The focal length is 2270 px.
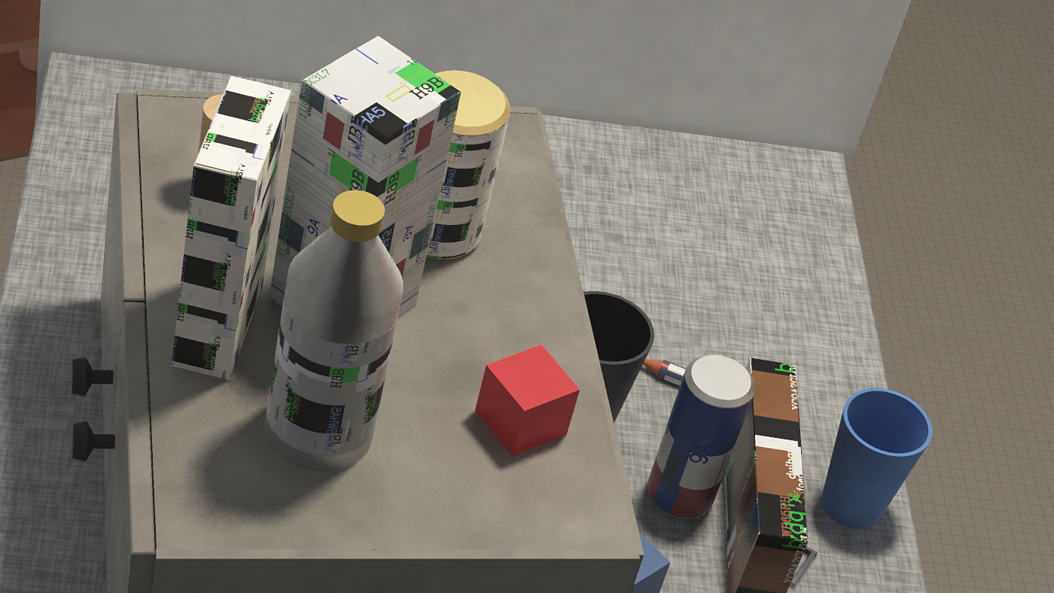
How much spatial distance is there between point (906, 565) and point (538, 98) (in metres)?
0.564

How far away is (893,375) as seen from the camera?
3133 millimetres

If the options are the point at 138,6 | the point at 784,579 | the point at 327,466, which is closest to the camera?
the point at 327,466

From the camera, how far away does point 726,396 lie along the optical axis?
5.402 ft

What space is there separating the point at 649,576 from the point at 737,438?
5.08 inches

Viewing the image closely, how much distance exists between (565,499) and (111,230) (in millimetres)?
435

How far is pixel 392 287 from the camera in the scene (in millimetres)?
1339

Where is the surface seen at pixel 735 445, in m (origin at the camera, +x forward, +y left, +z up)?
(1.748, -0.161, -0.115)

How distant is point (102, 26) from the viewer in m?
1.975

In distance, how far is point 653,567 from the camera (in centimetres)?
164.5

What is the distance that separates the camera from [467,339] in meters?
1.526

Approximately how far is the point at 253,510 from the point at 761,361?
507 mm

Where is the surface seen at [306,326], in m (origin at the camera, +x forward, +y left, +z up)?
(1.338, 0.130, -0.018)

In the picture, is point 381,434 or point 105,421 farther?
point 105,421

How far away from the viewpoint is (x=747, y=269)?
76.90 inches

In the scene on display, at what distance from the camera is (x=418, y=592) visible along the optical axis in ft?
4.613
